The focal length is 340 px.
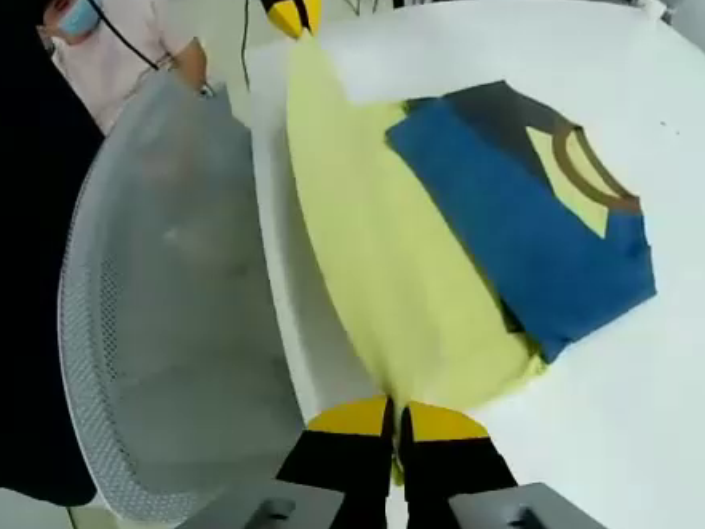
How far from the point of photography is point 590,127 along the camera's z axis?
33.4 cm

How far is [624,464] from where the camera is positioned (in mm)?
182

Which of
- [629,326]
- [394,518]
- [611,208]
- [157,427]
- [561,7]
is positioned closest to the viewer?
[157,427]

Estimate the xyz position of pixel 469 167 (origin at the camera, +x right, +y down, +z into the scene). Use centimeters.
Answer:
(12.2, -10.3, 33.2)

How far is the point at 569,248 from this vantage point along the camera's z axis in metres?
0.27

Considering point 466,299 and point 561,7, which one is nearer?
point 466,299

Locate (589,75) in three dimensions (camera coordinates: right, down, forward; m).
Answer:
(0.373, -0.302, 0.381)

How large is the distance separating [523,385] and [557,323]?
2.37 inches

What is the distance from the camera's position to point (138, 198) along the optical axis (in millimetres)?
269

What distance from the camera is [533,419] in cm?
22.3

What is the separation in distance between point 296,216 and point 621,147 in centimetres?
41.3

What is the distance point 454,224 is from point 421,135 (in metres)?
0.12

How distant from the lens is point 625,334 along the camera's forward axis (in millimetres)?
230

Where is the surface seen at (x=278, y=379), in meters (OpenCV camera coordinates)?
(-0.068, 0.104, 0.289)

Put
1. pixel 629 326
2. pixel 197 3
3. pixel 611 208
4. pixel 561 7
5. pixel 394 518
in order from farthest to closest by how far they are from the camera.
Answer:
pixel 197 3
pixel 561 7
pixel 611 208
pixel 629 326
pixel 394 518

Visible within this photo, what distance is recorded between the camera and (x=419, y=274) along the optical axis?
0.966 feet

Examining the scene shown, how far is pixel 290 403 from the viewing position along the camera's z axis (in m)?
0.28

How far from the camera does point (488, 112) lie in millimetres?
361

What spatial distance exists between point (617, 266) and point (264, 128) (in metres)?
0.45

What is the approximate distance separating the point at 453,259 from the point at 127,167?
32.1 centimetres

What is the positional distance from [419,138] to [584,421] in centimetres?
33.6

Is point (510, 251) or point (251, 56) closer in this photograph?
point (510, 251)

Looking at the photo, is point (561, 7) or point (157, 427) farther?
point (561, 7)
